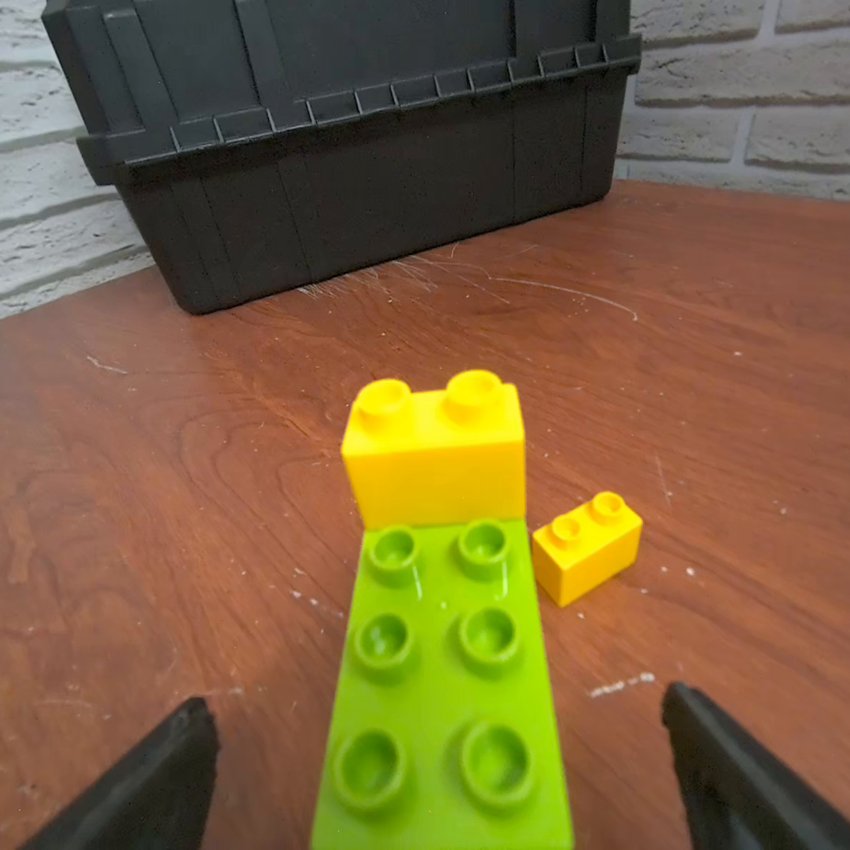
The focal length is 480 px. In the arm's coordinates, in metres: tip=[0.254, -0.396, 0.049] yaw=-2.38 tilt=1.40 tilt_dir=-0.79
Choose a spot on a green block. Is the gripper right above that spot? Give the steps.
Green block: pixel (445, 771)
Going straight down, the gripper lands at: (446, 708)
Gap right in the image ≈ 0.002 m
Gap up in the image ≈ -0.017 m
Image right, in the arm's axes = (cos(yaw), sin(yaw)) = (cos(-2.38), sin(-2.38)) = (-0.724, -0.690)
Image up, in the arm's axes = (-sin(yaw), cos(yaw)) = (0.690, -0.724)
Move = gap right × image right + gap up × image up = 0.002 × (-0.724, -0.690) + (-0.017) × (0.690, -0.724) = (-0.013, 0.011) m
Target = tip + move = (0.254, -0.396) + (-0.013, 0.011) = (0.241, -0.385) m
Length of the move = √((-0.013)² + 0.011²) = 0.017 m
Lined up (within 0.02 m)? 0.017 < 0.02, so yes
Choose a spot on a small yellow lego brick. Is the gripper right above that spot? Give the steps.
Small yellow lego brick: pixel (586, 544)
Going straight down, the gripper lands at: (446, 708)
Gap right in the image ≈ 0.041 m
Gap up in the image ≈ 0.050 m
Image right, in the arm's axes = (cos(yaw), sin(yaw)) = (cos(-2.38), sin(-2.38)) = (-0.724, -0.690)
Image up, in the arm's axes = (-sin(yaw), cos(yaw)) = (0.690, -0.724)
Move = gap right × image right + gap up × image up = 0.041 × (-0.724, -0.690) + 0.050 × (0.690, -0.724) = (0.005, -0.064) m
Target = tip + move = (0.254, -0.396) + (0.005, -0.064) = (0.259, -0.460) m
Length of the move = √(0.005² + (-0.064)²) = 0.064 m
Lined up (within 0.02 m)? 0.064 ≥ 0.02, so no
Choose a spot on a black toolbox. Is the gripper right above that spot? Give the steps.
Black toolbox: pixel (308, 139)
Going straight down, the gripper lands at: (446, 708)
Gap right in the image ≈ -0.087 m
Gap up in the image ≈ 0.323 m
Image right, in the arm's axes = (cos(yaw), sin(yaw)) = (cos(-2.38), sin(-2.38)) = (-0.724, -0.690)
Image up, in the arm's axes = (-sin(yaw), cos(yaw)) = (0.690, -0.724)
Move = gap right × image right + gap up × image up = -0.087 × (-0.724, -0.690) + 0.323 × (0.690, -0.724) = (0.286, -0.174) m
Target = tip + move = (0.254, -0.396) + (0.286, -0.174) = (0.540, -0.570) m
Length of the move = √(0.286² + (-0.174)²) = 0.335 m
Lined up (within 0.02 m)? 0.335 ≥ 0.02, so no
